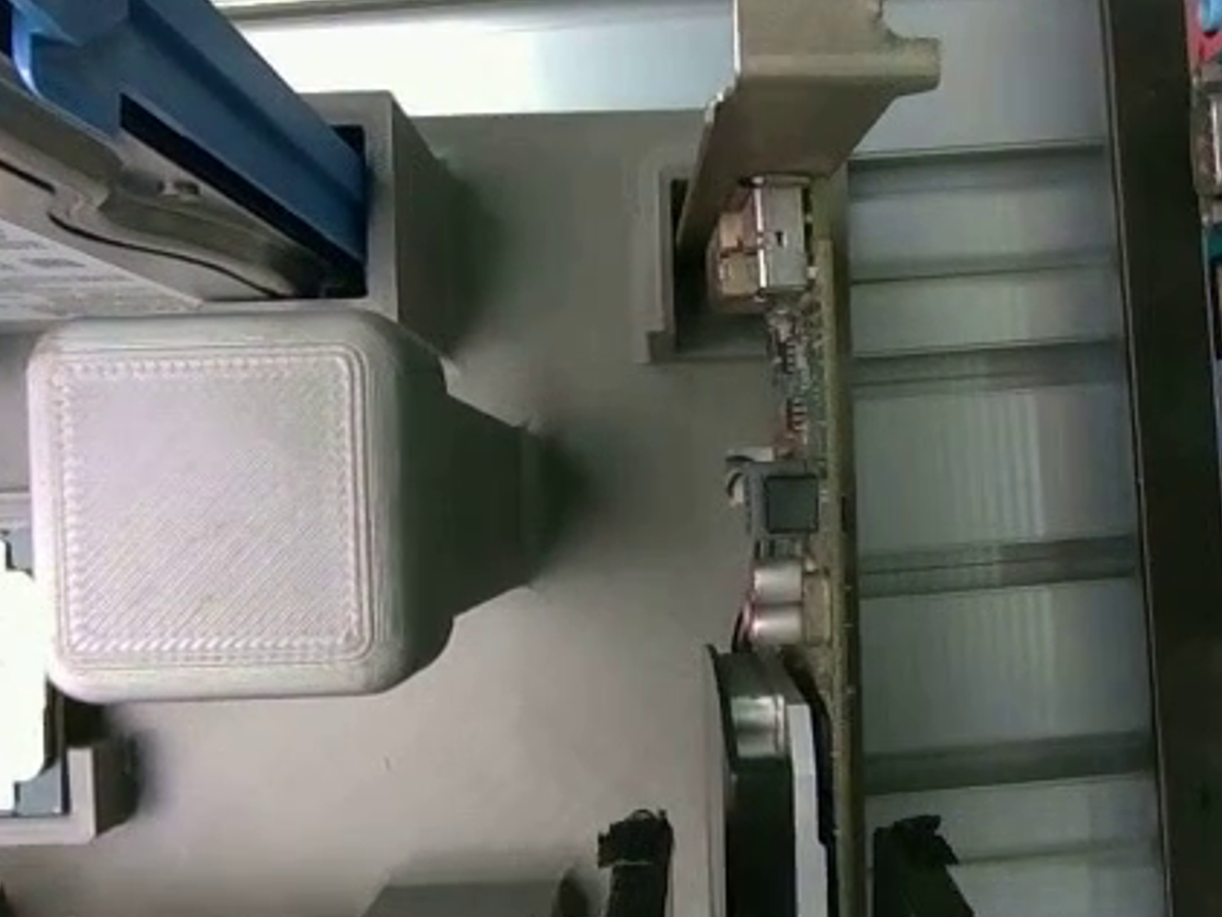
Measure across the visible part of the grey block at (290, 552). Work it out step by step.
Physical span ~ 2.8 cm
Edges: (282, 308), (295, 696)
Span in the image = sqrt((295 - 282)**2 + (696 - 308)**2) = 388 px
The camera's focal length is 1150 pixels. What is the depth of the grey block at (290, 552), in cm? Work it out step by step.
Distance = focal length * physical span / span in the image = 1150 * 2.8 / 388 = 8.3 cm
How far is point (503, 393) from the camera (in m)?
0.22
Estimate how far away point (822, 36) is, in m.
0.10
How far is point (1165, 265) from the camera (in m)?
0.21
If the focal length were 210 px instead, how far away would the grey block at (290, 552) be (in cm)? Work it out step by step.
Distance = focal length * physical span / span in the image = 210 * 2.8 / 388 = 1.5 cm
